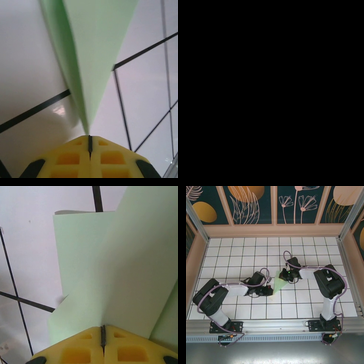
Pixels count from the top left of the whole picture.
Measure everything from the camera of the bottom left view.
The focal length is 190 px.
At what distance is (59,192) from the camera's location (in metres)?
0.088

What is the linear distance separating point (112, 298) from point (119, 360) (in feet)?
0.084

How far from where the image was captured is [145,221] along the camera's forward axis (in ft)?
0.208

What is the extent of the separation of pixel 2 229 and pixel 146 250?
11.6cm

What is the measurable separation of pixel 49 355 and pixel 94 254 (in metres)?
0.044

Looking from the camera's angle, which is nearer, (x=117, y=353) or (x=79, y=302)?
(x=117, y=353)

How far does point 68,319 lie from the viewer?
4.40 inches

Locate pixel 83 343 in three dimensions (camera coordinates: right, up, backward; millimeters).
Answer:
(-2, -26, -73)

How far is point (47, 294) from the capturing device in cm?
12.4

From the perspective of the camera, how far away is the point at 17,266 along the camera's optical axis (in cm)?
14.1

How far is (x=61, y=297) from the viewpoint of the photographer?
114mm

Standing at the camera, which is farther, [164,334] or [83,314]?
[83,314]

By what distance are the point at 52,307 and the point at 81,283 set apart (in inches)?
1.53

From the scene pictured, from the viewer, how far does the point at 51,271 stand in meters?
0.113

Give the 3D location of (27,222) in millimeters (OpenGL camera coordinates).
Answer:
(-37, 32, -115)

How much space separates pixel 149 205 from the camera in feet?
0.199

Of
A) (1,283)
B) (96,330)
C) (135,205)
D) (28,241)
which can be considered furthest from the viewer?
(1,283)
